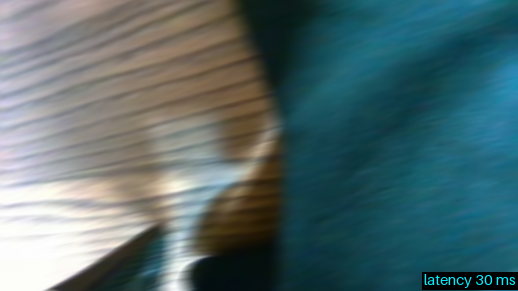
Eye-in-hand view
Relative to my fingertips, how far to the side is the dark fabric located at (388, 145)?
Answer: Right by 3 cm.
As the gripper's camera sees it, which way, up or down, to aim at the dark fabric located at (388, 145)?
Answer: Up.
